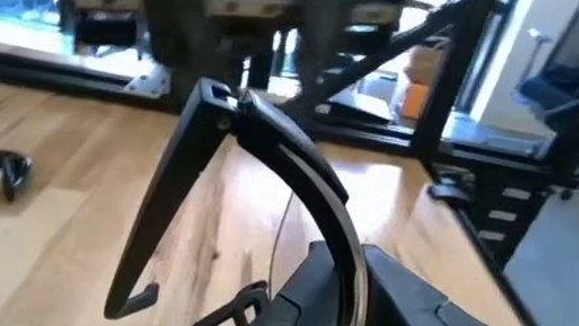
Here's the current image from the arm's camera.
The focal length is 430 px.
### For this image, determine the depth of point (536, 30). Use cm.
259

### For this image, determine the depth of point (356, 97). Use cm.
74

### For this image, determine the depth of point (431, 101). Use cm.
61

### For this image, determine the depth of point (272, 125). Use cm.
8

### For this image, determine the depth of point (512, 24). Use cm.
275

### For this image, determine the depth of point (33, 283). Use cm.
30

